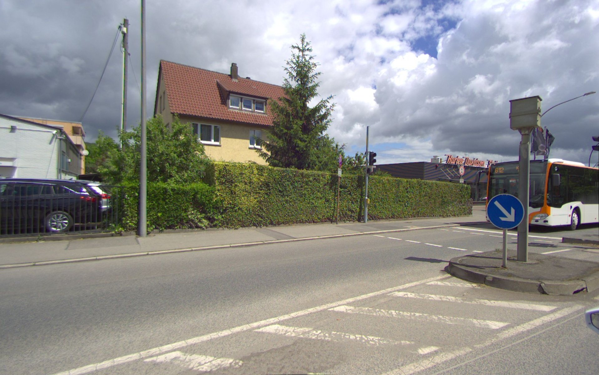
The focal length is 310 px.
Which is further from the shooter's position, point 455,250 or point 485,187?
point 485,187

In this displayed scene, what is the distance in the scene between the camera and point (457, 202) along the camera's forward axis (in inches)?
750

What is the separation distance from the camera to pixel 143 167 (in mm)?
9145

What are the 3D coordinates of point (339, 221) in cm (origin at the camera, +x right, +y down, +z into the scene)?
(161, 129, 1312)

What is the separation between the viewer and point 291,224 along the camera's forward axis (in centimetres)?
1176

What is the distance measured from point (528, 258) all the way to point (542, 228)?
9236 millimetres

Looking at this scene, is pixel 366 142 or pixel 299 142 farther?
pixel 299 142

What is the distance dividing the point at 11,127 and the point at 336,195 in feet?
83.0

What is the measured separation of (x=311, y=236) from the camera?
9.81m

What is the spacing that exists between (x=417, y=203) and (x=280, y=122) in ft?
28.1

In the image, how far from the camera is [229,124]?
23.9 meters

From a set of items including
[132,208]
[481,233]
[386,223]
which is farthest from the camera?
[386,223]

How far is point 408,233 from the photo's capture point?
1083 cm

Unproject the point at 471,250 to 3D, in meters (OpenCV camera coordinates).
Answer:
(4.21, 1.45, 7.64)

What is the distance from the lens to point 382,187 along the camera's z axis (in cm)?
1499

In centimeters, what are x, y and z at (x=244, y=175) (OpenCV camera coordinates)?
(-201, -48, 1068)

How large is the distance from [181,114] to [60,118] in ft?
117

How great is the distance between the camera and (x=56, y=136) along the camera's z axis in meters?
24.1

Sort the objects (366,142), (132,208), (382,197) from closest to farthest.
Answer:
(132,208) → (366,142) → (382,197)

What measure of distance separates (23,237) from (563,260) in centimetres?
1210

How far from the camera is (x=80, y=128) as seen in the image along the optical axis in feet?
164

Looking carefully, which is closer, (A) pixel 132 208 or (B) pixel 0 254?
(B) pixel 0 254

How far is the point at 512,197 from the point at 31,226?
1244cm
